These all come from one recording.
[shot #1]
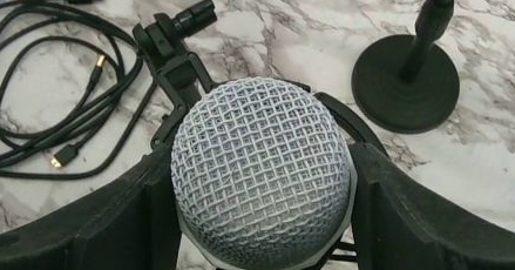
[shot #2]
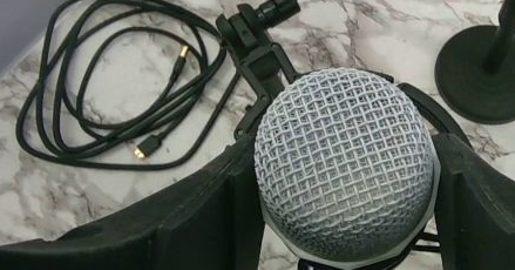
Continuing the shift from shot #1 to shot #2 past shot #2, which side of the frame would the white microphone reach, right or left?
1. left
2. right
2
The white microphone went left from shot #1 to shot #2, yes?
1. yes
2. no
2
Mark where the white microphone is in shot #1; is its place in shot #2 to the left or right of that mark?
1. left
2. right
2
